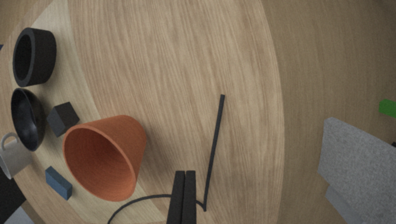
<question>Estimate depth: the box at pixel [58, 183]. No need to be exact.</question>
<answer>8 inches</answer>
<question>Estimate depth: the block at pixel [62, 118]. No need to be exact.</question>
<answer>6 inches</answer>
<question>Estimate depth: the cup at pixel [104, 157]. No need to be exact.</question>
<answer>7 inches</answer>
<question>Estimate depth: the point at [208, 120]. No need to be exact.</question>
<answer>8 inches</answer>
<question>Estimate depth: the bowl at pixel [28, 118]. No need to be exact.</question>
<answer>7 inches</answer>
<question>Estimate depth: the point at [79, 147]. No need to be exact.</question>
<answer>6 inches</answer>
